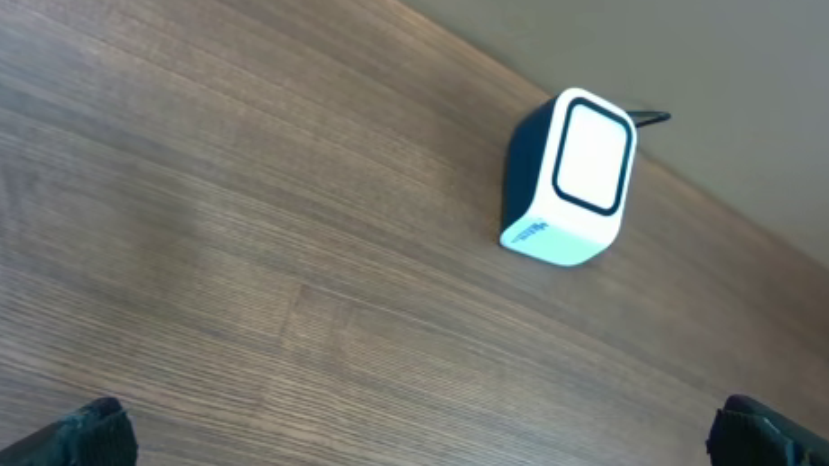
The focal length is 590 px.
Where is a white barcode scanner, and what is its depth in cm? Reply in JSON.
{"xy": [574, 141], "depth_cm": 45.5}
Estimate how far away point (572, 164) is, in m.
0.454
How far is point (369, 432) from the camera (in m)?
0.375
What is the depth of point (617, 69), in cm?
55.2
